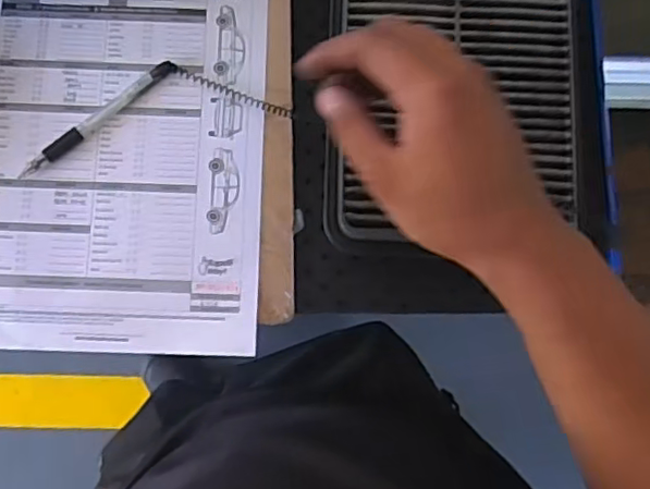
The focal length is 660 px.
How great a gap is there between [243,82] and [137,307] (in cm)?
17.9

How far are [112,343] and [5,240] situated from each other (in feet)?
0.347

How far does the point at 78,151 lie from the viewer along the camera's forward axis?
1.510 feet

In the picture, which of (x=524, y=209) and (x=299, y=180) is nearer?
(x=524, y=209)

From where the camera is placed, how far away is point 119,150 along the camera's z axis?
0.463m

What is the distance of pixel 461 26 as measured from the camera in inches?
17.47

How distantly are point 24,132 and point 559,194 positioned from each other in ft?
1.216

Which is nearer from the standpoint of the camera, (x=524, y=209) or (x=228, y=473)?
(x=524, y=209)

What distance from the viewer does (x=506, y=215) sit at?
1.030 feet

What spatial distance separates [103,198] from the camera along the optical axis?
0.458 m

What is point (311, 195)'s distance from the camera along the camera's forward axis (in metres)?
0.473

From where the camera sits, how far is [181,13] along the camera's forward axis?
1.566ft

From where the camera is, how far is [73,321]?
44.7 centimetres

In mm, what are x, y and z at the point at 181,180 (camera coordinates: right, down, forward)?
(-104, -46, 463)

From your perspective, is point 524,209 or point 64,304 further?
point 64,304

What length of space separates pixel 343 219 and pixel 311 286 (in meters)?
0.067

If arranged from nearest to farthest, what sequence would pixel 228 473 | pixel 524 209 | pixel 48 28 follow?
1. pixel 524 209
2. pixel 228 473
3. pixel 48 28

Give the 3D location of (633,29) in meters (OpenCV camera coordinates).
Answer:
(0.837, -0.589, 1.831)

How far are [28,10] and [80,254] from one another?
18.9 cm

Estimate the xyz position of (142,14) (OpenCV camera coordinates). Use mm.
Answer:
(-138, -172, 475)

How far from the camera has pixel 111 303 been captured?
0.449 m

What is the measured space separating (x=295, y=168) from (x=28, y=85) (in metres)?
0.205

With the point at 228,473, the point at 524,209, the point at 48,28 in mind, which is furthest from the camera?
the point at 48,28
